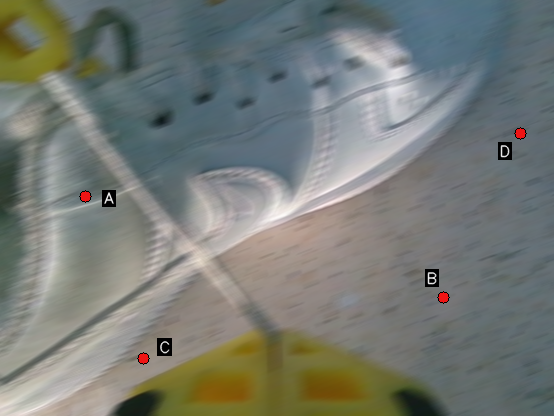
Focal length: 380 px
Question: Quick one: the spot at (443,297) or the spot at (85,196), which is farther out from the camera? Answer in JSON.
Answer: {"answer": "spot at (443,297)"}

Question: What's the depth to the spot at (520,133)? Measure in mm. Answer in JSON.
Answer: {"answer_mm": 182}

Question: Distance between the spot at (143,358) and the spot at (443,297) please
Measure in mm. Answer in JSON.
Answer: {"answer_mm": 132}

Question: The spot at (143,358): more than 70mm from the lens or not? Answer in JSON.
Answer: {"answer": true}

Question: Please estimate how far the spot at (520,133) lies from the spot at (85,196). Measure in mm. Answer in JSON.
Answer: {"answer_mm": 189}

